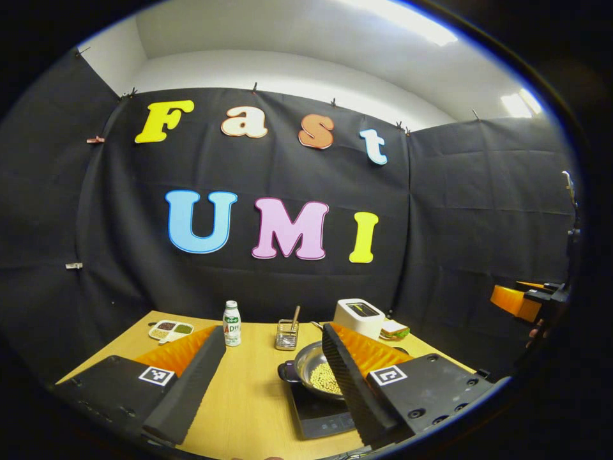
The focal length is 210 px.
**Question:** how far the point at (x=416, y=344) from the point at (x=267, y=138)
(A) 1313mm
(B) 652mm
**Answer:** (A)

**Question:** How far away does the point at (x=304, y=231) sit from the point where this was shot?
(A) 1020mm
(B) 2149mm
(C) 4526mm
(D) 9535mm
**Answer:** (A)

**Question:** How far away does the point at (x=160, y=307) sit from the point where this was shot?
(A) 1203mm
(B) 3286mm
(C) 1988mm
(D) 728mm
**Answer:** (D)

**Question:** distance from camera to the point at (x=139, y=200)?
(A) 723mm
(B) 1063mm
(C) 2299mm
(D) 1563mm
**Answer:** (A)

